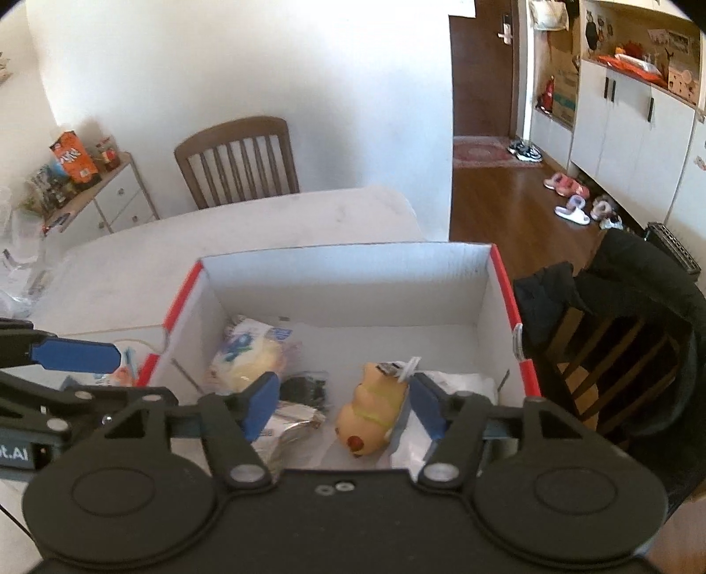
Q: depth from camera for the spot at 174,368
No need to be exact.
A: 25 cm.
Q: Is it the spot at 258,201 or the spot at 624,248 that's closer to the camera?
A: The spot at 624,248.
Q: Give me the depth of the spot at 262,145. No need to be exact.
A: 111 cm.
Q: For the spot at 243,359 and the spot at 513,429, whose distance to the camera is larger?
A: The spot at 243,359.
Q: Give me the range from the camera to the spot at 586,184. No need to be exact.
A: 180 cm.
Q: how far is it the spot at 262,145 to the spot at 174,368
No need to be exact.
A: 108 cm.
